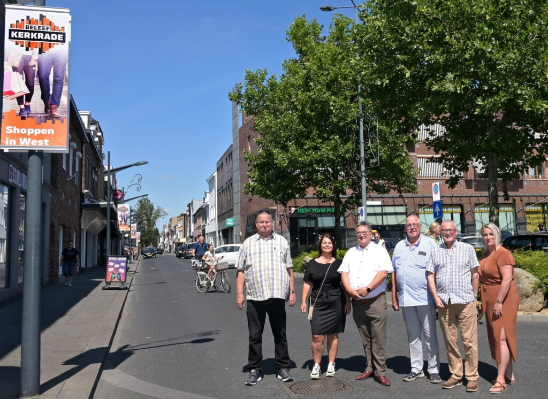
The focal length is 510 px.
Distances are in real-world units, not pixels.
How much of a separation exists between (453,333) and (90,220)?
2791 centimetres

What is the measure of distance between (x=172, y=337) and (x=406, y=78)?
29.2 ft

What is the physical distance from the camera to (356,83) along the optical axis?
794 inches

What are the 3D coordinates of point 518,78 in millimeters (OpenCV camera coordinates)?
(5657, -2801, 11812)

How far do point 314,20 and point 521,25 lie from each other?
1487 cm

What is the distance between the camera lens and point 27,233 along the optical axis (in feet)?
16.7

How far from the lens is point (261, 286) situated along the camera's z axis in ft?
18.7

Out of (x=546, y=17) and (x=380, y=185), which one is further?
(x=380, y=185)

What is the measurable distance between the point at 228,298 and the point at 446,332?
1014 cm

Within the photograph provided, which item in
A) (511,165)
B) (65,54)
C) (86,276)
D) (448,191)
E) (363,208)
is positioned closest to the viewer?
(65,54)

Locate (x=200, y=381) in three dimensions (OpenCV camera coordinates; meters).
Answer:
(-0.85, 2.11, 5.95)

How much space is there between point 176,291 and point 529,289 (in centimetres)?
1160

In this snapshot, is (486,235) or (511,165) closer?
(486,235)

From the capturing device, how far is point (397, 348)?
24.3ft

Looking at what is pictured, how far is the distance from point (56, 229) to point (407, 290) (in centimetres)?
1732

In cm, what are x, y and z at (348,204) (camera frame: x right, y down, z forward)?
(391, 27, 2675)

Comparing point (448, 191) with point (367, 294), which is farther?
point (448, 191)

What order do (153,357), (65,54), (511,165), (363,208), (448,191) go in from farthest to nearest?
(448,191) > (363,208) > (511,165) > (153,357) > (65,54)

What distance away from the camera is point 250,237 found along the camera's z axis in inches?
235

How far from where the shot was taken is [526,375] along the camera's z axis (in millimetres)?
5777

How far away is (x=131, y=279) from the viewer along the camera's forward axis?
24016mm

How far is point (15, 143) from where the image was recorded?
16.8ft

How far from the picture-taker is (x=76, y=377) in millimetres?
5848
